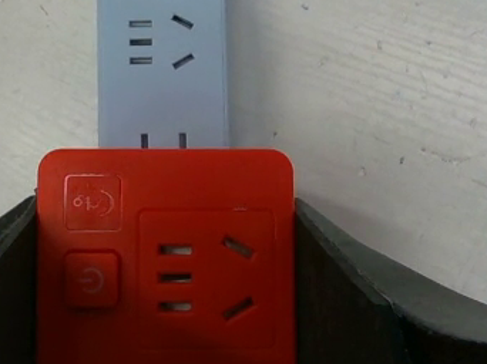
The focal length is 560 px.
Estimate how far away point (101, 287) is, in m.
0.125
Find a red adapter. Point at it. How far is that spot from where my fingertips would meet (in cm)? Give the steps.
Where the fingertips would meet: at (167, 211), depth ≈ 14.9 cm
Red adapter: at (165, 245), depth ≈ 12.7 cm
Forward = object depth - fingertip depth = 12.7 - 14.9 = -2.2 cm
Right of the fingertips ≈ 0.0 cm
Down from the fingertips ≈ 0.5 cm
Straight-line distance = sqrt(forward^2 + right^2 + down^2) = sqrt((-2.2)^2 + 0.0^2 + 0.5^2) = 2.3 cm
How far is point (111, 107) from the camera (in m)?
0.177
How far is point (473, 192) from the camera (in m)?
0.191
